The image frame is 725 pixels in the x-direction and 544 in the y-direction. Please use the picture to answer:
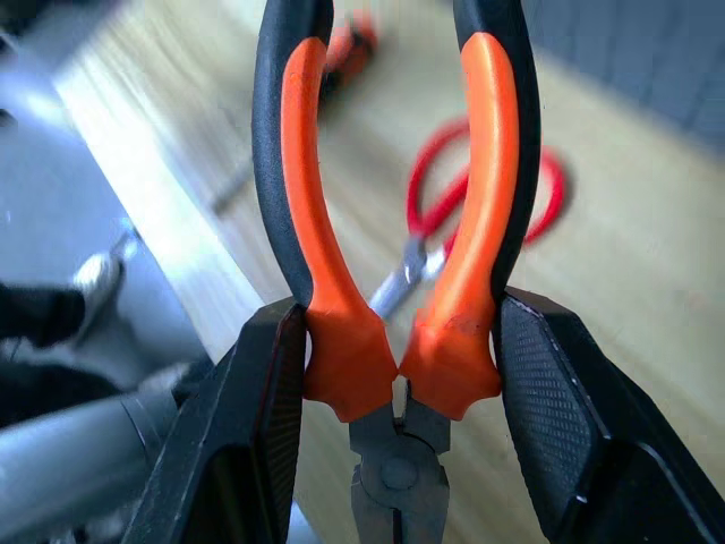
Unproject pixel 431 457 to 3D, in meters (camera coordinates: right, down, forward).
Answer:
(0.015, 0.038, 0.092)

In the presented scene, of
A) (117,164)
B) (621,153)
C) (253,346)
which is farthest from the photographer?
(117,164)

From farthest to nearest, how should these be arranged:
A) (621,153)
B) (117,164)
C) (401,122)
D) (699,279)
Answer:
(117,164)
(401,122)
(621,153)
(699,279)

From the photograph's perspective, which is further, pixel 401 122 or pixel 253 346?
pixel 401 122

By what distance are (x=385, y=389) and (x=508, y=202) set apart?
43 millimetres

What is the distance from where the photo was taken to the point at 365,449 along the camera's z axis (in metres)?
0.09

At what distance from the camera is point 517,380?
0.267 feet

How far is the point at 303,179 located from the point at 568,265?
0.616 feet

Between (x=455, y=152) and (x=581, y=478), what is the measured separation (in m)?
0.23

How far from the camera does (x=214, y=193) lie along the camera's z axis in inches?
13.42

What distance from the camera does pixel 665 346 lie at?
0.659ft

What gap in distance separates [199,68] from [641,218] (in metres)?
0.36

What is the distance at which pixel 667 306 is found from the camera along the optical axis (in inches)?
8.08

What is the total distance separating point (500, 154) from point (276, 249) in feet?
0.15

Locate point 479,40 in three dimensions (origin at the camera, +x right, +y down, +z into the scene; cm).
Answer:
(2.3, -4.4, 8.5)

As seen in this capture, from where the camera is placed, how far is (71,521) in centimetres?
35.0

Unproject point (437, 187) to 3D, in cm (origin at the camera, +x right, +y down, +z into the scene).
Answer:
(4.8, -5.1, 27.0)

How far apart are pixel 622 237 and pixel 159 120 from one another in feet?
1.22

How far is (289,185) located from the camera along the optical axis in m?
0.08

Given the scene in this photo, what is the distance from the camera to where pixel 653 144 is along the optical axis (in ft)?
0.75

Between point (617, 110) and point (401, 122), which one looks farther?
point (401, 122)

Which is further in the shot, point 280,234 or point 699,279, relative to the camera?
point 699,279

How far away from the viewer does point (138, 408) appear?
1.331 feet
